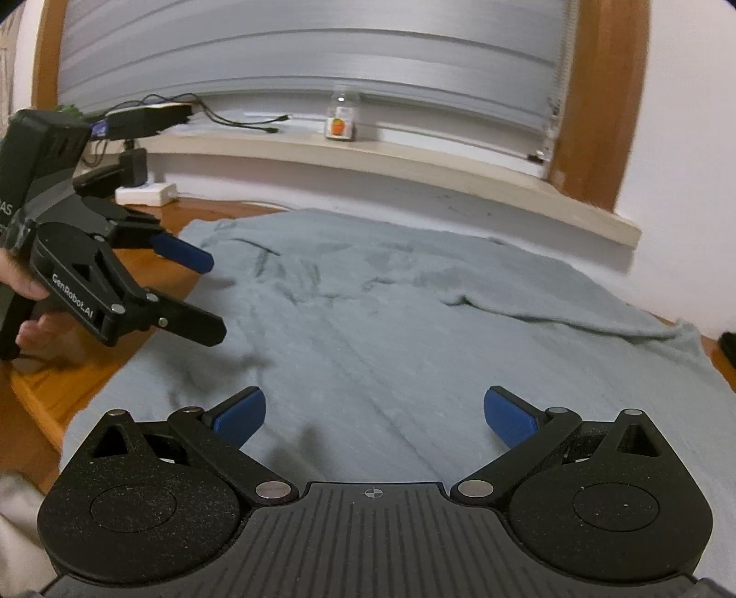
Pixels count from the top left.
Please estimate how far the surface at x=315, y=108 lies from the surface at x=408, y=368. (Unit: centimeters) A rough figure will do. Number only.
47
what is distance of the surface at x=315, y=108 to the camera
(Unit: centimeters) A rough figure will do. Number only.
49
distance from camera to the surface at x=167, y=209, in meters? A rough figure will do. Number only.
0.48
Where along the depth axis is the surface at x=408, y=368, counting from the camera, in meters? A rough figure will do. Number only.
0.24
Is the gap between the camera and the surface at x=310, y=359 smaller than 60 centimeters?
Yes
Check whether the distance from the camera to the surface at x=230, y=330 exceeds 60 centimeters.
No
